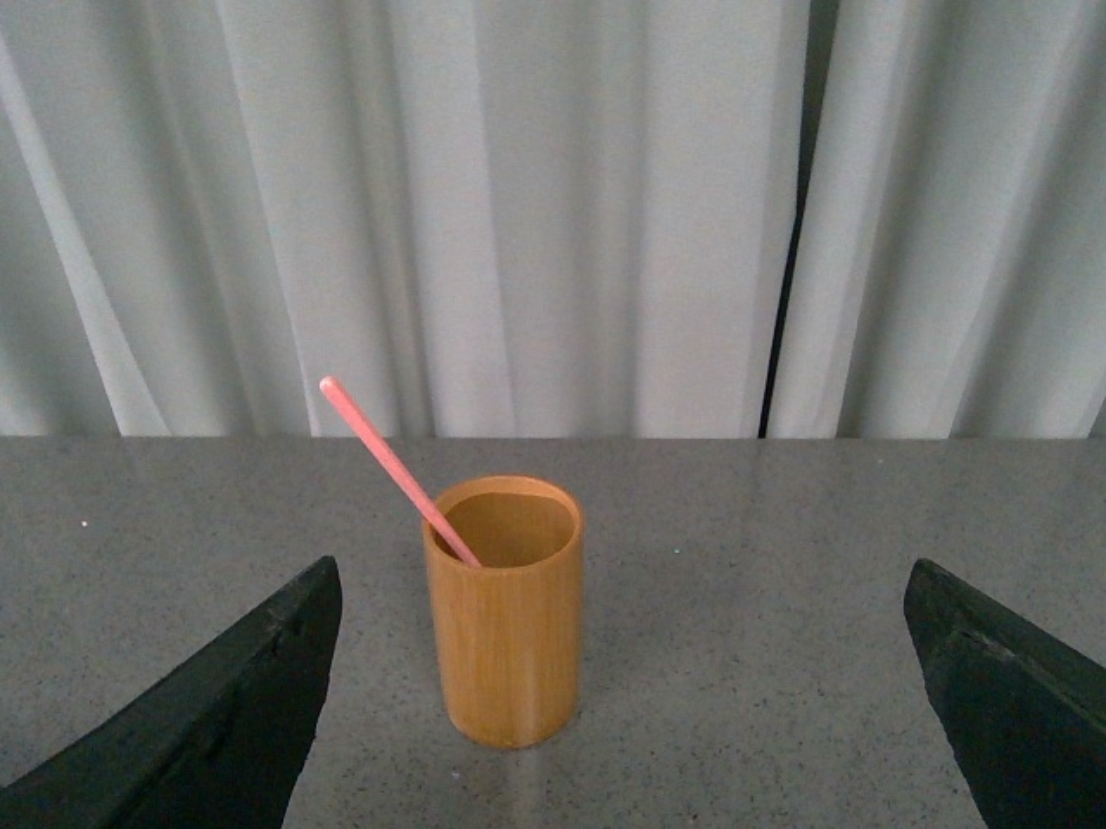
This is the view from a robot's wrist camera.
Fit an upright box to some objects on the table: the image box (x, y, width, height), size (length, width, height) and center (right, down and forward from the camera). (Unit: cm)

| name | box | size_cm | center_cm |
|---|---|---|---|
| orange cup | [422, 475, 162, 273] | [7.8, 7.4, 12.9] | [-2.2, 11.1, 37.4] |

